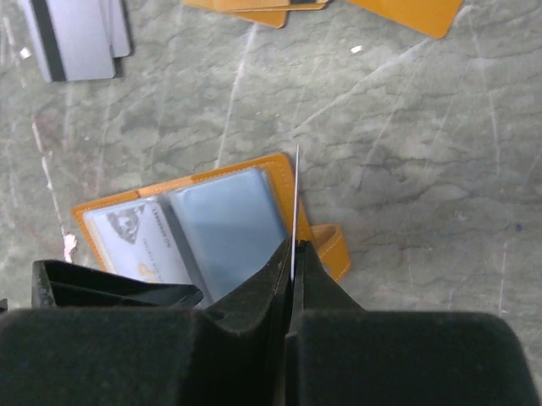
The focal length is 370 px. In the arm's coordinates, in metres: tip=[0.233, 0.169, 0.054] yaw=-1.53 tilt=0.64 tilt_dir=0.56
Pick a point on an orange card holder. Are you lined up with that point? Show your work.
Orange card holder: at (326, 236)
Spot straight below the gripper: (331, 211)
Error right in the picture ~ -0.002 m
Error up in the picture ~ -0.013 m
Picture right, in the arm's axes = (cos(yaw), sin(yaw)) = (cos(-1.53), sin(-1.53)) = (0.041, -0.999)
Picture up, in the arm's axes = (-sin(yaw), cos(yaw)) = (0.999, 0.041)
Move = error right * picture right + error up * picture up = -0.002 * (0.041, -0.999) + (-0.013) * (0.999, 0.041) = (-0.013, 0.001) m
New position = tip + move = (0.233, 0.169) + (-0.013, 0.001) = (0.220, 0.170) m
Distance to move = sqrt((-0.013)**2 + 0.001**2) = 0.013 m
Lined up (within 0.02 m)? 0.013 < 0.02, so yes
